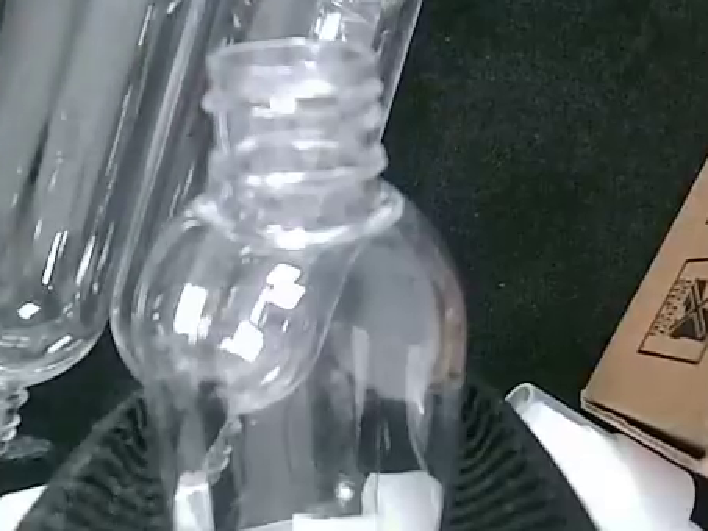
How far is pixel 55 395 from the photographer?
15.7cm

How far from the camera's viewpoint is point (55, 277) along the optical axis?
0.144m

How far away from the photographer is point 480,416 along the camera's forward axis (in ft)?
0.369

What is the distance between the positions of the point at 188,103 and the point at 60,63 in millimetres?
26

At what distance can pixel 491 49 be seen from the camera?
16.5 cm

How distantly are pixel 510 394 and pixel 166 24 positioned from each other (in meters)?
0.111

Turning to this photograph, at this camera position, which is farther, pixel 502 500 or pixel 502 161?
pixel 502 161

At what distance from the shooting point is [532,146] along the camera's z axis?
0.546 ft

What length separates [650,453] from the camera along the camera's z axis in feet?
0.529

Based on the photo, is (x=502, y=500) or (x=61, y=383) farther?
(x=61, y=383)

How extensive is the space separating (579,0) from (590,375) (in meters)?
0.087

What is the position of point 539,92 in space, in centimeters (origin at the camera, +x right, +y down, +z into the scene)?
(4.3, -4.0, 16.6)

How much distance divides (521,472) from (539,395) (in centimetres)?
6.6

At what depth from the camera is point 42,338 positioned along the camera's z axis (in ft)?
0.469

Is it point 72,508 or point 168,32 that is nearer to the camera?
point 72,508

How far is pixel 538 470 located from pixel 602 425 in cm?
7.3

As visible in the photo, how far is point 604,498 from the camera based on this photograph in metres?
0.161

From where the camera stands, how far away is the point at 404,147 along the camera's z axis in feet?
0.537

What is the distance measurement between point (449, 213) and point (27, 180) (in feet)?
0.297

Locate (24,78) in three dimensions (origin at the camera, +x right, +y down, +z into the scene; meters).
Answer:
(-0.065, -0.037, 0.142)

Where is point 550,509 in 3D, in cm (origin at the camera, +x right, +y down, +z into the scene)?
(2.6, 3.2, 9.2)
